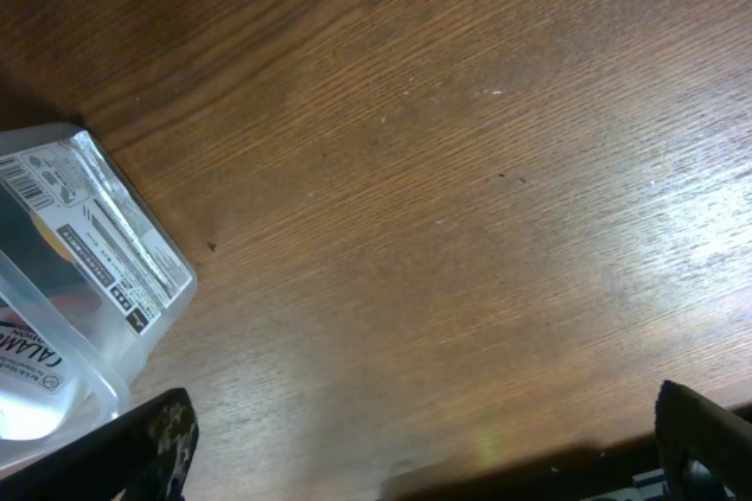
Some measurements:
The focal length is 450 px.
In a straight line, how far is the container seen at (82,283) from the fingertips? Answer in mm.
Answer: Something like 169 millimetres.
